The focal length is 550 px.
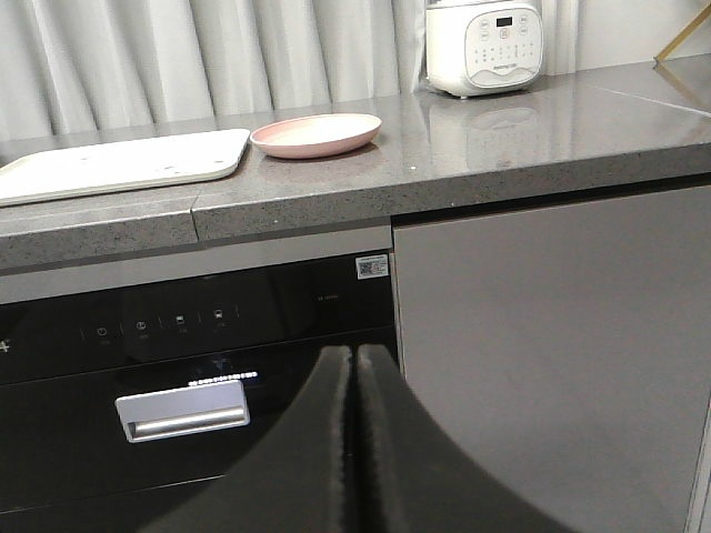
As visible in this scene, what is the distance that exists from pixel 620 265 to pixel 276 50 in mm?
830

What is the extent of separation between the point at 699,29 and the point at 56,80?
139.1 centimetres

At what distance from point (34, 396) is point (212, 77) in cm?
74.7

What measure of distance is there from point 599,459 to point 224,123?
2.986ft

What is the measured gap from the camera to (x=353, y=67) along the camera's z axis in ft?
3.987

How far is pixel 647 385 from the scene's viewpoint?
81.6cm

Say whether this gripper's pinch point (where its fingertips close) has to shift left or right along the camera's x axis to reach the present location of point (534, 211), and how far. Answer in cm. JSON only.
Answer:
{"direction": "right", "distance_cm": 22.1}

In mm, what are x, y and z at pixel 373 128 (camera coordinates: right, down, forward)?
(26, -176, 788)

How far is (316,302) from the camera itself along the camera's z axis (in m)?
0.708

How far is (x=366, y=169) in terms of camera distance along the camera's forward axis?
70.7cm

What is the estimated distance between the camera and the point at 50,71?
1.149 meters

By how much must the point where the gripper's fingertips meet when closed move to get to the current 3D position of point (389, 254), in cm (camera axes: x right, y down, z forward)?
(4.3, -2.5, 57.2)

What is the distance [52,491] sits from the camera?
30.76 inches

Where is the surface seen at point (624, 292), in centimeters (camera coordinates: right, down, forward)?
(36.1, 5.6, 74.3)

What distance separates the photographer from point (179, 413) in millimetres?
754

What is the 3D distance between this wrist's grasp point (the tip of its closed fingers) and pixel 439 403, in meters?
0.707

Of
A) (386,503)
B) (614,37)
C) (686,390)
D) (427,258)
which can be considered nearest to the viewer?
(386,503)

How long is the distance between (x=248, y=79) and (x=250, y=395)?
727mm

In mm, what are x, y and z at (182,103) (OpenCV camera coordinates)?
(-374, -320, 1197)

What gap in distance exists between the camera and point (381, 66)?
3.972 ft

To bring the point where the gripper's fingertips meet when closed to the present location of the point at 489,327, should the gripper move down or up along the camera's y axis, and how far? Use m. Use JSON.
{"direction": "down", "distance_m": 0.073}

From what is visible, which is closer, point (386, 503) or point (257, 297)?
point (386, 503)

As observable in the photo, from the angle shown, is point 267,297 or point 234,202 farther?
point 267,297

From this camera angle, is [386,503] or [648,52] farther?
[648,52]

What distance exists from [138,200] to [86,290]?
0.124 m

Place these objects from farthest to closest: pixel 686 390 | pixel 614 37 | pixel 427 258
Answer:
pixel 614 37, pixel 686 390, pixel 427 258

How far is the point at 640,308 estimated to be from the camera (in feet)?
2.479
